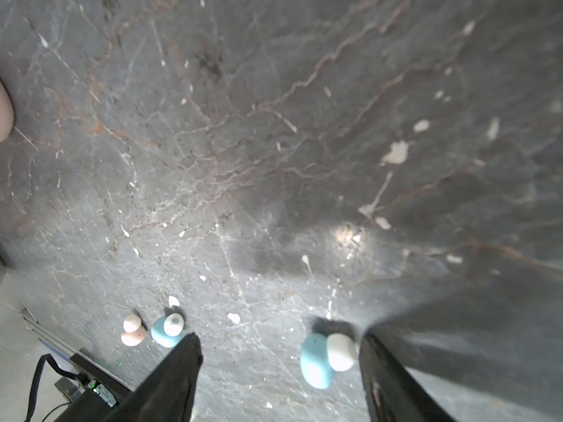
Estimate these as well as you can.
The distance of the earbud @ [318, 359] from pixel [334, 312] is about 0.021 m.
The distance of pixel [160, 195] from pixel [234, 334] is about 0.085 m.
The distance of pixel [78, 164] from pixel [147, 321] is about 0.122 m.
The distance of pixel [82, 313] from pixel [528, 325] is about 0.369 m.
